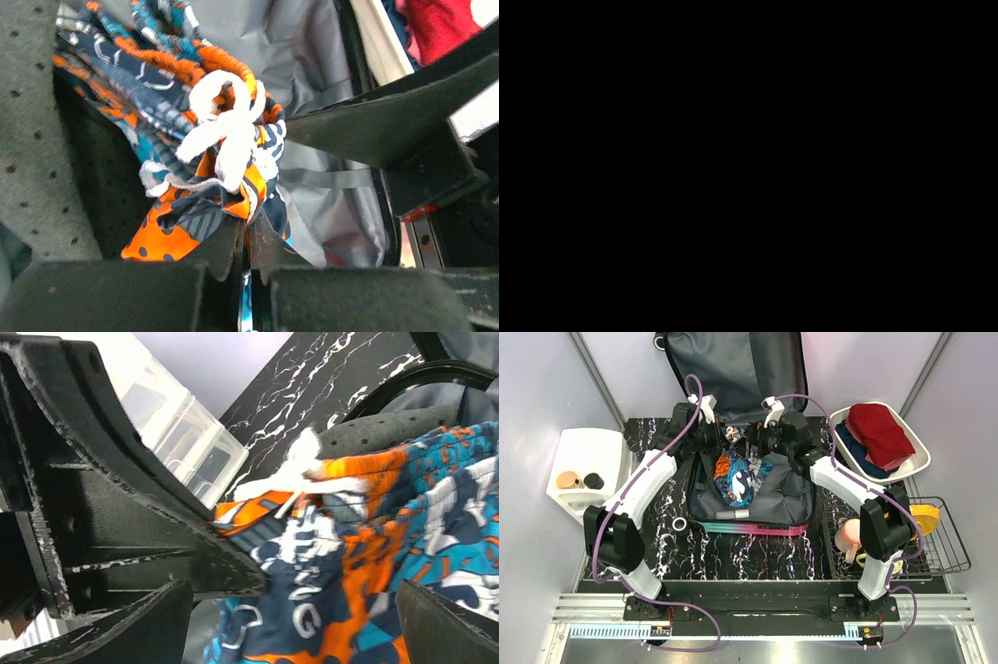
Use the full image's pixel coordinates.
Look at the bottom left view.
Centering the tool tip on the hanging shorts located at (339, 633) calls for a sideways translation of 0.9 inches to the right.
